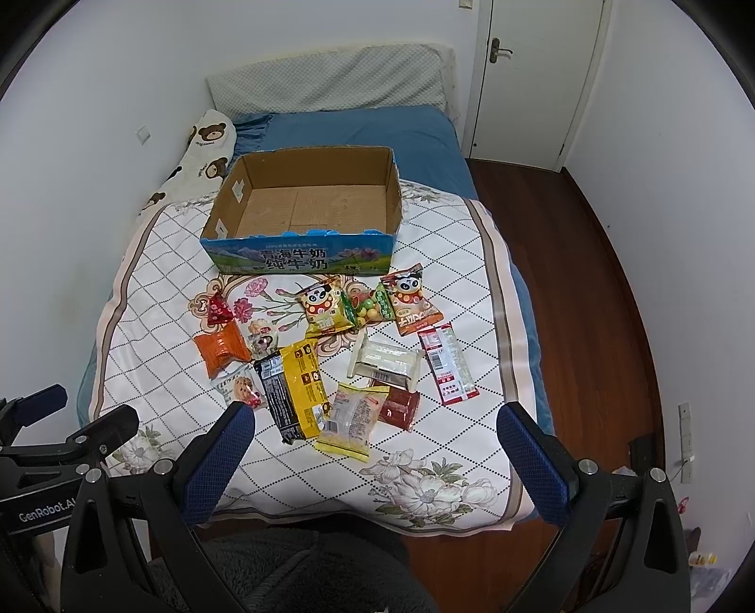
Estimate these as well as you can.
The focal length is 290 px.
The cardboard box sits 48.3 cm from the camera.
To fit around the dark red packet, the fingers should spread 5.1 cm.
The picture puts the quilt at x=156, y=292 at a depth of 50.8 cm.
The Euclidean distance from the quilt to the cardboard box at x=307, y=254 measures 37.2 cm.
